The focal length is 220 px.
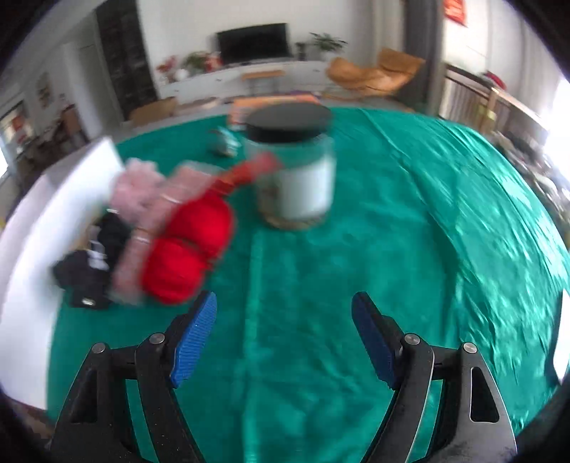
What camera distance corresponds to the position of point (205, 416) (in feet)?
0.401

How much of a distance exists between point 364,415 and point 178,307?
0.188m

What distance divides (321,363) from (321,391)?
0.024 metres

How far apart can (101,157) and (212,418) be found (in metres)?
0.448

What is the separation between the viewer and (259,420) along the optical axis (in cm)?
12.1

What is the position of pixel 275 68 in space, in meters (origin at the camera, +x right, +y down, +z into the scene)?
(-0.086, -2.022, 2.103)

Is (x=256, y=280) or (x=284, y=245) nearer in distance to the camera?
(x=256, y=280)

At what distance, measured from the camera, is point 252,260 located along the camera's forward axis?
217mm

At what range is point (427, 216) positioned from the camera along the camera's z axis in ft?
0.763

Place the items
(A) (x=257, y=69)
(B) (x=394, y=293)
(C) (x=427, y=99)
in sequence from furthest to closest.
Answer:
1. (A) (x=257, y=69)
2. (C) (x=427, y=99)
3. (B) (x=394, y=293)

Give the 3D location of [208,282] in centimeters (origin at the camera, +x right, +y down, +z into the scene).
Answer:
(-7.2, 4.6, 20.3)

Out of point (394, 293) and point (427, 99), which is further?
point (427, 99)

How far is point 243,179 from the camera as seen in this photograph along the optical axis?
10.05 inches

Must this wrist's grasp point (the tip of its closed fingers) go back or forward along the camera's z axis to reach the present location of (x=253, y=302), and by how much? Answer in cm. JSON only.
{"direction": "forward", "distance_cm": 5.8}

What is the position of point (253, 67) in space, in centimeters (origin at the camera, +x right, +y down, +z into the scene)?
(-35.6, -205.4, 209.1)

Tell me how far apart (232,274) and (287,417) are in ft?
0.460

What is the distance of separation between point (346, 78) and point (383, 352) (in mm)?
2026

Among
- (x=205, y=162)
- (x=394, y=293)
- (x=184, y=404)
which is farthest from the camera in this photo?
(x=205, y=162)

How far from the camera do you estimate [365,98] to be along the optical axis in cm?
200.4

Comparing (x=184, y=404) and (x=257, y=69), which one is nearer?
(x=184, y=404)

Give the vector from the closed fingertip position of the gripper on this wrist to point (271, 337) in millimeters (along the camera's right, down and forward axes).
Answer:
(-10, 46, 37)

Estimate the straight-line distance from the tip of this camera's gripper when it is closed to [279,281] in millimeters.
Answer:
70

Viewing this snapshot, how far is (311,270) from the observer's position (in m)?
0.204

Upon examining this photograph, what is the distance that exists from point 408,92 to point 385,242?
264.8cm

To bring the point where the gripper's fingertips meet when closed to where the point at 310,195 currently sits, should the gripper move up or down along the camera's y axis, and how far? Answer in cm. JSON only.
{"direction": "up", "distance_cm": 7.5}

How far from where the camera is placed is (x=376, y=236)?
222 millimetres

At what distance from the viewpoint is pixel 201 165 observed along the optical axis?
0.344 metres
